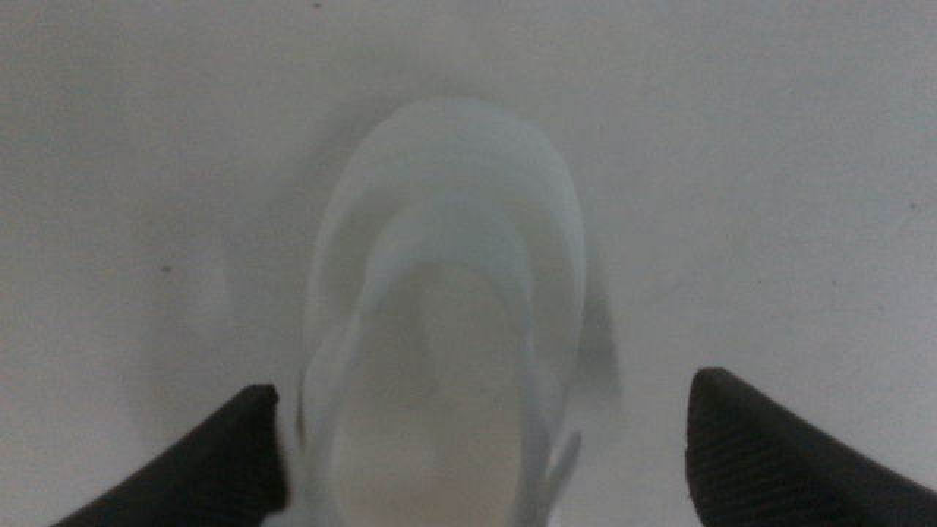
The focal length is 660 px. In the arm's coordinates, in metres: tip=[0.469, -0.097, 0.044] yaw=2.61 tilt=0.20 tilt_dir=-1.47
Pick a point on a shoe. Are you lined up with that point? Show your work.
Shoe: pixel (445, 337)
Where the gripper would land: (503, 386)
Gap right in the image ≈ -0.011 m
Gap up in the image ≈ 0.011 m
Image right, in the arm's axes = (cos(yaw), sin(yaw)) = (cos(2.61), sin(2.61)) = (-0.862, 0.507)
Image up, in the arm's axes = (-sin(yaw), cos(yaw)) = (-0.507, -0.862)
Move = gap right × image right + gap up × image up = -0.011 × (-0.862, 0.507) + 0.011 × (-0.507, -0.862) = (0.004, -0.015) m
Goal = tip + move = (0.469, -0.097) + (0.004, -0.015) = (0.473, -0.112) m
Length of the move = √(0.004² + (-0.015)²) = 0.016 m
Lined up (within 0.02 m)? 0.016 < 0.02, so yes
